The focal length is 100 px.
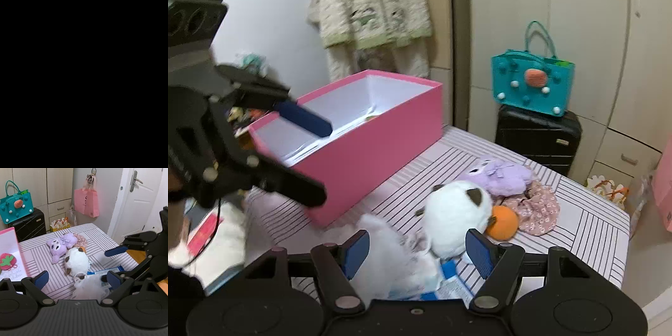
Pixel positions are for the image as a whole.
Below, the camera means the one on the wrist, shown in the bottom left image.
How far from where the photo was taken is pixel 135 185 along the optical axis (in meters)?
0.720

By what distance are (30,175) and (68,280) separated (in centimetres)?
98.4

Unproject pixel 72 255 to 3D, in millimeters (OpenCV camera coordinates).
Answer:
(-31, 10, 272)

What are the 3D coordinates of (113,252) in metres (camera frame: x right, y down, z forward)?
(0.068, 0.000, 0.233)

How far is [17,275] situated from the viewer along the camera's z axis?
26.8 centimetres

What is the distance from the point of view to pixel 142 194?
870 mm

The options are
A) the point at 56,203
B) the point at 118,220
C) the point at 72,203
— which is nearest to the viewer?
the point at 118,220

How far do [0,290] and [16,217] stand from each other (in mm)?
859

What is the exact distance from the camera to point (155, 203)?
1.151 metres

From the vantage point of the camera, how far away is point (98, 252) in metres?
0.396

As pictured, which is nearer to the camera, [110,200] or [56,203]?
[110,200]

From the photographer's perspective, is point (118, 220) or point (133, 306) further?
point (118, 220)

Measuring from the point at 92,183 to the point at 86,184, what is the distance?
0.281ft

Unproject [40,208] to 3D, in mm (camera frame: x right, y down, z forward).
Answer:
(-477, -484, 988)

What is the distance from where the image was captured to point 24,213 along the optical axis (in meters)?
0.721

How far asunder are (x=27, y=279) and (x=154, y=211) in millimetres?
1767

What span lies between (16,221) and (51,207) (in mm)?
517

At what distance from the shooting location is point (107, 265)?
0.356 metres

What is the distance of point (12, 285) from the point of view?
0.068 meters

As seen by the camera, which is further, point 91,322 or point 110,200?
point 110,200

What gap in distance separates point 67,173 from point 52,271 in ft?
3.695

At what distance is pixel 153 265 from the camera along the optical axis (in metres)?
0.140

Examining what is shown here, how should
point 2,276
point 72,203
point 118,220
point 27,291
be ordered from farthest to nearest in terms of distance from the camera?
point 72,203 > point 118,220 > point 2,276 > point 27,291
